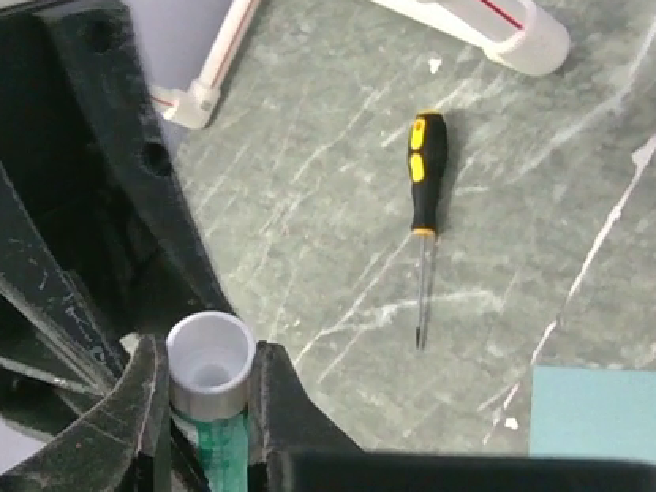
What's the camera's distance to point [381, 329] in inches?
19.3
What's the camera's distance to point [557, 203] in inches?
16.4
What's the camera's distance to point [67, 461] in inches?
3.1
